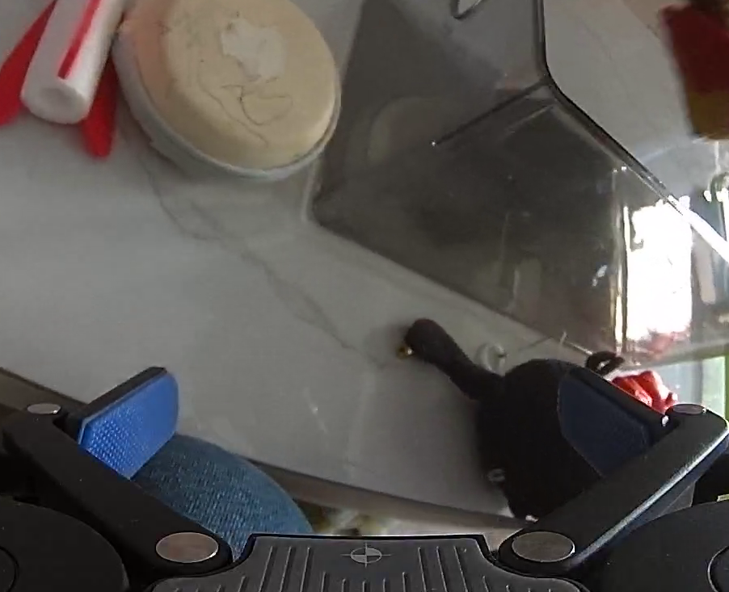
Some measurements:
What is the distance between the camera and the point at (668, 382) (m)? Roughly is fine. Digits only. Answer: 0.49
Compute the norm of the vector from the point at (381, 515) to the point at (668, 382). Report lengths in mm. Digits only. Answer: 331
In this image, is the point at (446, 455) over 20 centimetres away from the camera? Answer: yep
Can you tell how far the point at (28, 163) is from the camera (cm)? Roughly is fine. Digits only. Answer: 22
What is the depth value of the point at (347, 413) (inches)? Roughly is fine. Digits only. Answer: 11
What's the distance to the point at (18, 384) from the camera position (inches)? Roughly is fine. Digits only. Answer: 8
